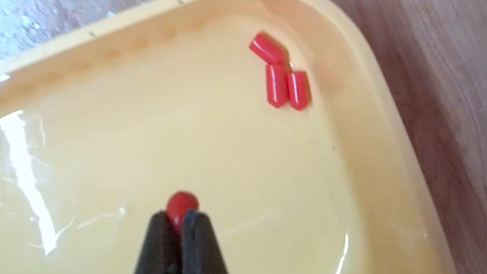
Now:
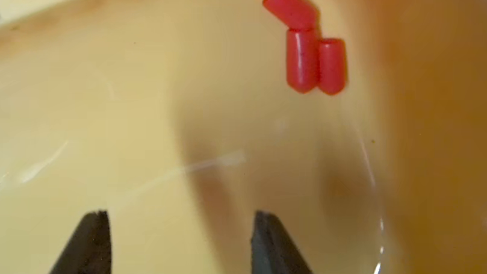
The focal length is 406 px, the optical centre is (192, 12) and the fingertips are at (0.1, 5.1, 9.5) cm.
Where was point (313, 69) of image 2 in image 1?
[284, 91]
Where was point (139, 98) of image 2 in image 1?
[171, 110]
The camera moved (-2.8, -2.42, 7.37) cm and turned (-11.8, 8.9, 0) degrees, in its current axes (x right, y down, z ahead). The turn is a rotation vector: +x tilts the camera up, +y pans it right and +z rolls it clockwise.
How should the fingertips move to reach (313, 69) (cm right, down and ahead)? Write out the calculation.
In image 1: (284, 91)
Lens distortion: small
With the camera's turn undone = (284, 91) rotated by (11.8, -8.9, 0) degrees = (218, 5)
Parallax in x = 218 - 313 = -95 px
Pixels from centre = 218 - 192 = 26 px
Depth = (focal length * move right - pixels from centre * move ahead) / parallax = (406 * (-2.8) - 26 * 7.37) / (-95) = (-1136.8 - 191.62) / (-95) = -1328.42 / (-95) = 14.0 cm
Right of the camera ≈ 4.2 cm
Down from the camera ≈ 1.8 cm
Offset = (right, down, depth) - fingertips = (4.2, 1.8, 14.0) - (0.1, 5.1, 9.5) = (4.1, -3.3, 4.5) cm
If I closed now, would that point be between the fingertips? no
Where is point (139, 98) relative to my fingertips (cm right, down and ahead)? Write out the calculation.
In image 1: (171, 110)
Lens distortion: small
With the camera's turn undone = (171, 110) rotated by (11.8, -8.9, 0) degrees = (108, 25)
Parallax in y = 25 - 98 = -73 px
Pixels from centre = 25 - 12 = 13 px
Depth = (focal length * move down - pixels from centre * move ahead) / parallax = (406 * (-2.42) - 13 * 7.37) / (-73) = (-982.52 - 95.81) / (-73) = -1078.33 / (-73) = 14.8 cm
Right of the camera ≈ -1.9 cm
Down from the camera ≈ 2.9 cm
Offset = (right, down, depth) - fingertips = (-1.9, 2.9, 14.8) - (0.1, 5.1, 9.5) = (-2.0, -2.2, 5.3) cm
If I closed now, would that point be between the fingertips? no
